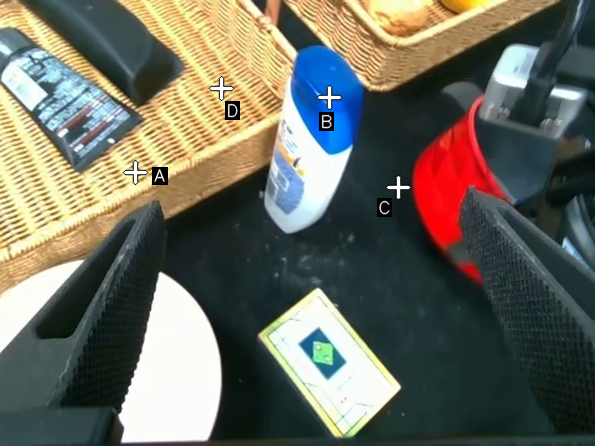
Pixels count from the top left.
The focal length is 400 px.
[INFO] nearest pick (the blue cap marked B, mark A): the blue cap marked B
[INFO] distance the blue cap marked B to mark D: 22 cm
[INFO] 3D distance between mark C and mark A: 25 cm
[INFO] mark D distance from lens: 40 cm
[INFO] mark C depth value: 40 cm
